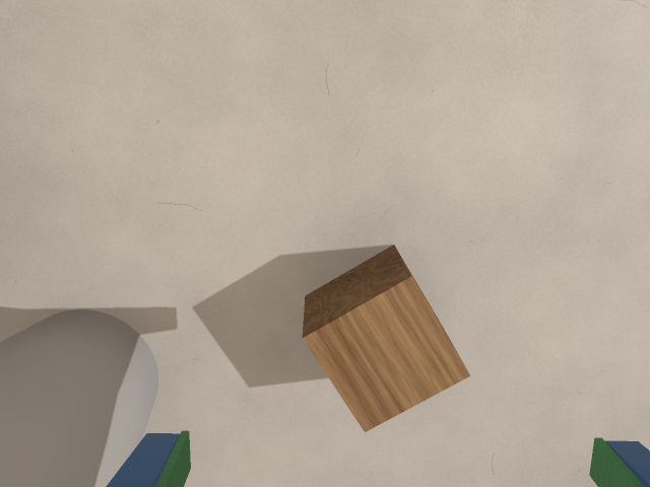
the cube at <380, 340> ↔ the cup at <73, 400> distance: 88 mm.
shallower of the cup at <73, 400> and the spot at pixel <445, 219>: The cup at <73, 400>.
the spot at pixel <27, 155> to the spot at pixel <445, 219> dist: 150 mm.
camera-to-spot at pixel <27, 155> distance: 190 mm.
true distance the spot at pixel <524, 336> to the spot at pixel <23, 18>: 211 mm.
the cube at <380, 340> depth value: 167 mm.
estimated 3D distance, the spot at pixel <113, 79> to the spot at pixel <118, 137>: 19 mm.
